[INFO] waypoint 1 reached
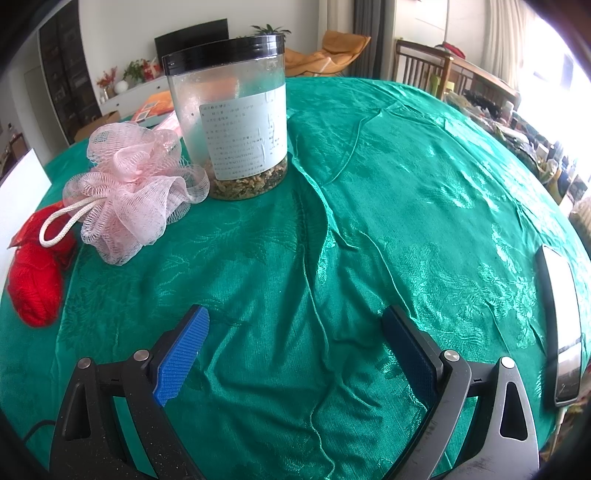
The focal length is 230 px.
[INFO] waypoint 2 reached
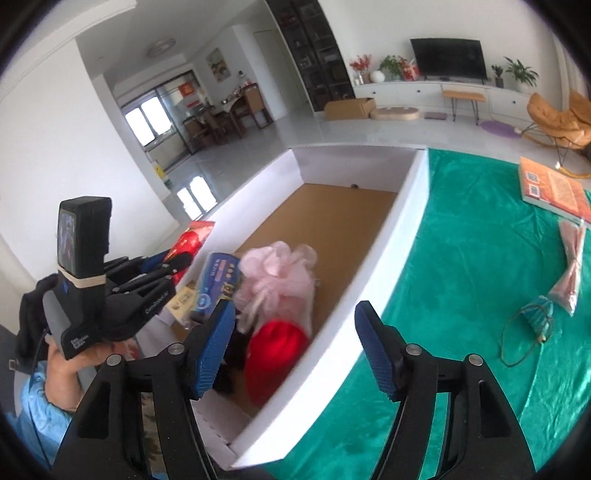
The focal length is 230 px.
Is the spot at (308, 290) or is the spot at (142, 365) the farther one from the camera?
The spot at (308, 290).
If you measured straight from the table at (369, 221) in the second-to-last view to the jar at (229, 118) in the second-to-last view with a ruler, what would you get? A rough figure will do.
113 mm.
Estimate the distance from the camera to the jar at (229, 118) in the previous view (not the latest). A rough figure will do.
116 mm.
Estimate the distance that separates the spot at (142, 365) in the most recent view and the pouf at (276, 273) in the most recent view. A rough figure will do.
195 mm.
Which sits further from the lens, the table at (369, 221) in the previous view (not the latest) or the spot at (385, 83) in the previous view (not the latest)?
The spot at (385, 83) in the previous view (not the latest).
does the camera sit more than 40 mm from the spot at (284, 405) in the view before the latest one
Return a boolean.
True
